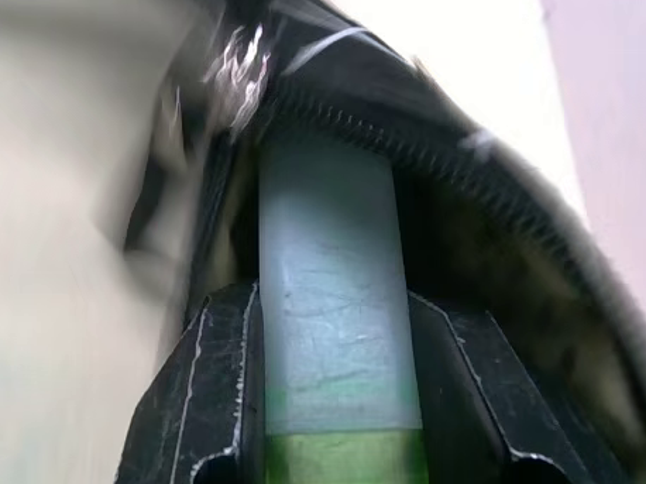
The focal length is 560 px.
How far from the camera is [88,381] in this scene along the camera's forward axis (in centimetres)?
13.9

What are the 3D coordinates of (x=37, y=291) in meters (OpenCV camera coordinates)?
(-0.072, 0.013, 0.137)

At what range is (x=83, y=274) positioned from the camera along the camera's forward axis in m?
0.145

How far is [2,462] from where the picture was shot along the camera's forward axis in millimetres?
122

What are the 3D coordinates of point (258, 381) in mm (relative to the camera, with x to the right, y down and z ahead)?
(-9, 19, 75)

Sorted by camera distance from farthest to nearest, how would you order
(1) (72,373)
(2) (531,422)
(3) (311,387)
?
(1) (72,373)
(3) (311,387)
(2) (531,422)

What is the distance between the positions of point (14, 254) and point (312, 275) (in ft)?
0.294

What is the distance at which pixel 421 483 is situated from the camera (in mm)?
80

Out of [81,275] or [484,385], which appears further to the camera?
[81,275]

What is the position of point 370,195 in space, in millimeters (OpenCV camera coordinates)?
(8, -8, 95)

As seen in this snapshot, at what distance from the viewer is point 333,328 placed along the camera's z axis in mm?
87

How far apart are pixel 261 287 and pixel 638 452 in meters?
0.057

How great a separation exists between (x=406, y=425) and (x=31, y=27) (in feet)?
0.494

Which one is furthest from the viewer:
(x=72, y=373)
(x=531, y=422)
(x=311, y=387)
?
(x=72, y=373)

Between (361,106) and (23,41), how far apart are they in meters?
0.123

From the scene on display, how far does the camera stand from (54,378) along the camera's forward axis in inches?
5.27

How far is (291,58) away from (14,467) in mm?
111

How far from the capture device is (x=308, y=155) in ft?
0.313

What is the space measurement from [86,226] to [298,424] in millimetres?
97

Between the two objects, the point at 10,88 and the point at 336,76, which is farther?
the point at 10,88

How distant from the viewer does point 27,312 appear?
13.5 centimetres

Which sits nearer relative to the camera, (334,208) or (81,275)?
(334,208)

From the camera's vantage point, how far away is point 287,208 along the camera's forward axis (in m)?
0.092
